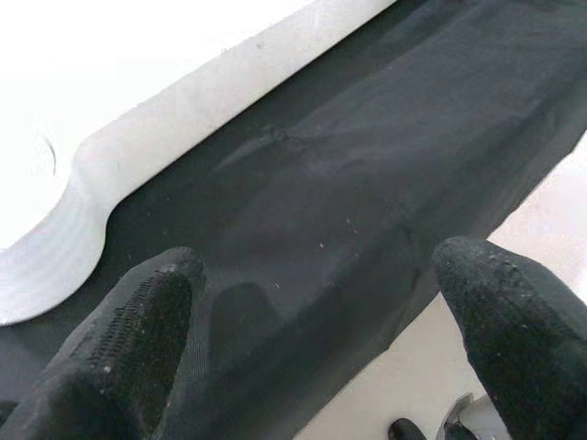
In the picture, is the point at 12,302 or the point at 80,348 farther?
the point at 12,302

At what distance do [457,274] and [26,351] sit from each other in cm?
14.8

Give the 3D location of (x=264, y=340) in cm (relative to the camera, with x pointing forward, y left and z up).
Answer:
(14.6, 1.3, -4.7)

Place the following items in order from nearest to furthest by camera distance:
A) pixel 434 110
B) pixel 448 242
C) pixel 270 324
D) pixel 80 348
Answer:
1. pixel 80 348
2. pixel 448 242
3. pixel 270 324
4. pixel 434 110

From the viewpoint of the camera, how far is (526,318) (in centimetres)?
6.6

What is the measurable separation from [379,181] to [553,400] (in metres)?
0.14

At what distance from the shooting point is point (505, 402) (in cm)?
7.2

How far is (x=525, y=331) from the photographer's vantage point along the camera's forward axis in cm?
6.6

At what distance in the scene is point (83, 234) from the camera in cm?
14.1

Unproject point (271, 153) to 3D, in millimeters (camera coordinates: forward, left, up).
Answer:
(200, 14, 36)

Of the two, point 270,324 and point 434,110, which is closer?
point 270,324

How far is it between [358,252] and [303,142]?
71 mm

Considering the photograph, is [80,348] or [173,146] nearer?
[80,348]

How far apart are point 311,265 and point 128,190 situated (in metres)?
0.09

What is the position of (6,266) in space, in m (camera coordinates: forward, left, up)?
(0.117, 0.091, -0.015)

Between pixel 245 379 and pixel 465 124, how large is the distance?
0.18m

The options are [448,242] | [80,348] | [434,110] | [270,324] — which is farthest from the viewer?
[434,110]

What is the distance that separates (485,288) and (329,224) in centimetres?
10.5

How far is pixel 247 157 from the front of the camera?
0.20 m

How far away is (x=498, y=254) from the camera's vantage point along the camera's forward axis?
8.2 cm

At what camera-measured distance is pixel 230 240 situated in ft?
0.56

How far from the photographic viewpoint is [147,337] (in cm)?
6.8

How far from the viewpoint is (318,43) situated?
0.729ft
